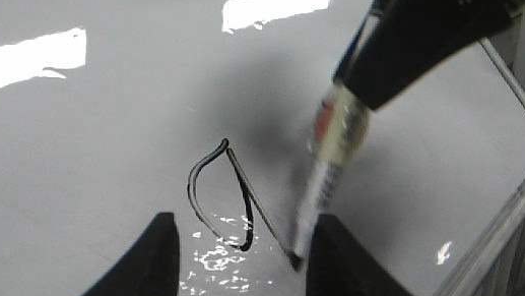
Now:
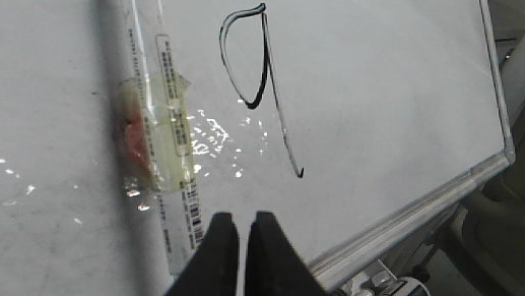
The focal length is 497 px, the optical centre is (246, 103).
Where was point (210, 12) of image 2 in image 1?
[171, 176]
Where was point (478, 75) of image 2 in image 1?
[488, 90]
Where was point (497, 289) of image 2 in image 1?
out of view
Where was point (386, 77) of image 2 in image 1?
[383, 145]
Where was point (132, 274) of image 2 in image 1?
out of view
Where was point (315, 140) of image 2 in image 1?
hidden
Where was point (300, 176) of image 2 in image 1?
hidden
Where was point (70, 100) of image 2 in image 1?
out of view
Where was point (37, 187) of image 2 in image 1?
out of view
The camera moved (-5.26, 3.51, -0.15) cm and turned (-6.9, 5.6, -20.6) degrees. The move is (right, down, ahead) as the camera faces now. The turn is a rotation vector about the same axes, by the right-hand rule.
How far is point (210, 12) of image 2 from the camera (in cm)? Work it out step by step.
Same point in image 1: (171, 176)
Lens distortion: small
With the camera's turn undone = (171, 176) rotated by (6.9, -5.6, 20.6) degrees = (111, 78)
Disparity in x = 111 − 210 = -99 px
Pixels from centre = 111 − 246 = -135 px
Depth = (focal length × move right − pixels from centre × move ahead) / disparity = (497 × (-5.26) − (-135) × (-0.15)) / (-99) = (-2614.22 − 20.25) / (-99) = -2634.47 / (-99) = 26.6 cm
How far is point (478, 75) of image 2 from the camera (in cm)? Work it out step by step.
Same point in image 1: (488, 90)
Lens distortion: small
With the camera's turn undone = (488, 90) rotated by (6.9, -5.6, 20.6) degrees = (431, 107)
Disparity in x = 431 − 478 = -47 px
Pixels from centre = 431 − 246 = 185 px
Depth = (focal length × move right − pixels from centre × move ahead) / disparity = (497 × (-5.26) − 185 × (-0.15)) / (-47) = (-2614.22 − (-27.75)) / (-47) = -2586.47 / (-47) = 55.0 cm
